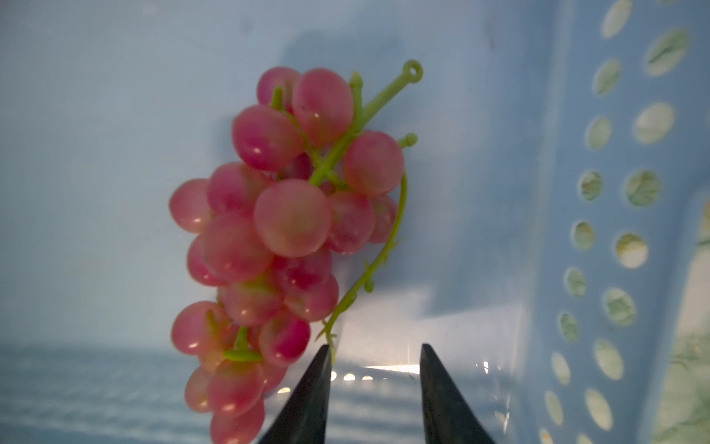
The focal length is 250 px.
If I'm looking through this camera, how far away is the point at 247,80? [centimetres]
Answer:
~9.8 centimetres
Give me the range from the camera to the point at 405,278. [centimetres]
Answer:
~10.6 centimetres
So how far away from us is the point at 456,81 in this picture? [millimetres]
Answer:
~93 millimetres
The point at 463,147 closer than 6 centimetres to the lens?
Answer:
no
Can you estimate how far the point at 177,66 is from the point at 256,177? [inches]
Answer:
~2.7 inches
